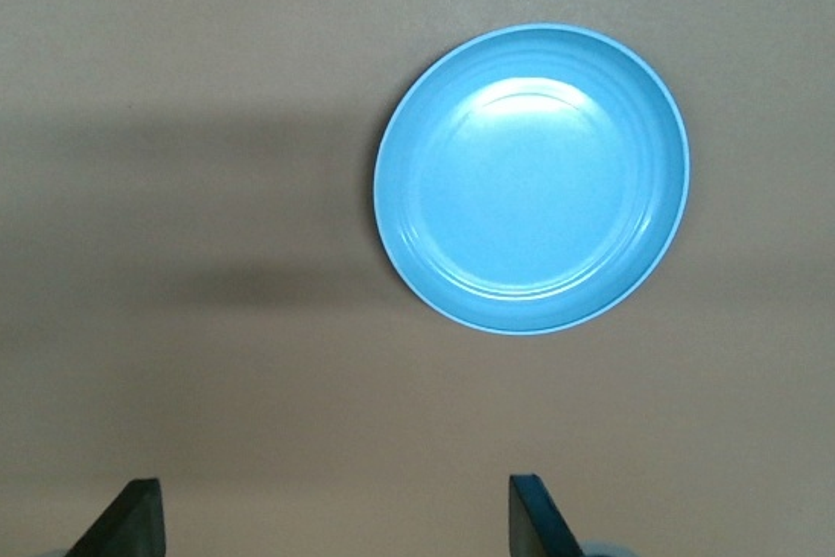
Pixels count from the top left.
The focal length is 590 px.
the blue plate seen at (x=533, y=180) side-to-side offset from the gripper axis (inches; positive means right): 4.6
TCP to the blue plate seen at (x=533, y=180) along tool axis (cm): 23.6
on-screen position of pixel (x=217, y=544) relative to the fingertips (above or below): below
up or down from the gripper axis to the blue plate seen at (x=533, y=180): up
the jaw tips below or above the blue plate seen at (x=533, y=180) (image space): below
